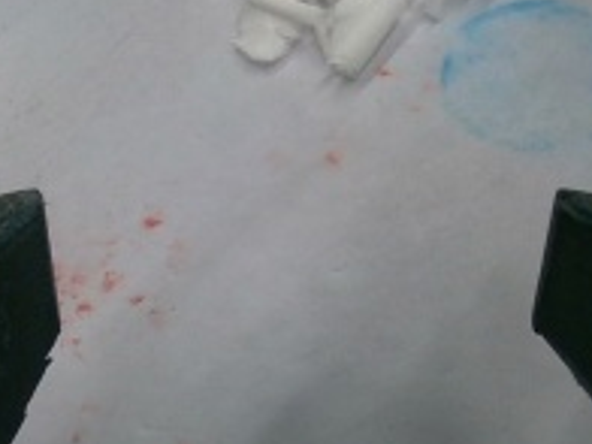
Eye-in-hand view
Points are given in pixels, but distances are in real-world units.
direct distance point <306, 101>–point <391, 276>:
5.6 cm
greater camera distance (point <391, 276>, point <542, 70>):
point <542, 70>
farther of point <448, 385> and point <161, 258>:
point <161, 258>
real distance point <101, 182> to point <161, 258>:
3.2 cm
lens-to-point <306, 101> distance:
17.0 cm
point <101, 182> z distance from camera:
16.9 cm
point <569, 134> depth from viewpoint:
14.8 cm
